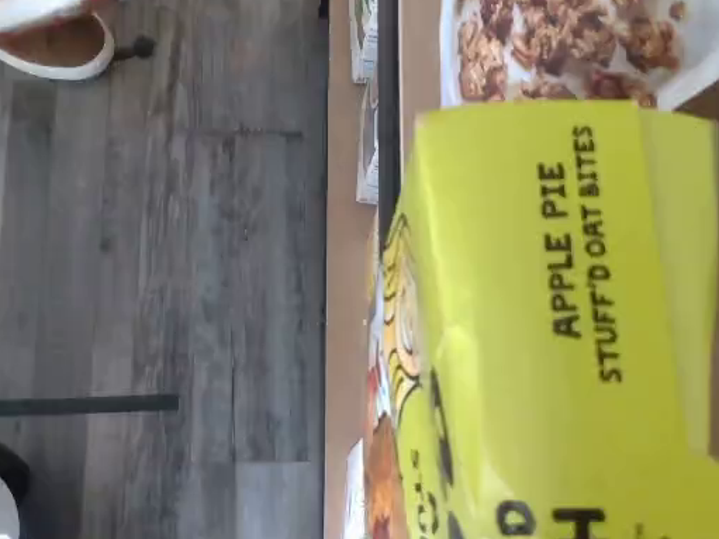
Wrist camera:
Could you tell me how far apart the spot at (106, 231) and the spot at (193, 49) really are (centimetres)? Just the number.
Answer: 27.7
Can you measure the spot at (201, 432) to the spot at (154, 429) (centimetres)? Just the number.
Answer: 5.6
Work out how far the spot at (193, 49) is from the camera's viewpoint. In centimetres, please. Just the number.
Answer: 114.8
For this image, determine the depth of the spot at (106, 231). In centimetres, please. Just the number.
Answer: 106.2
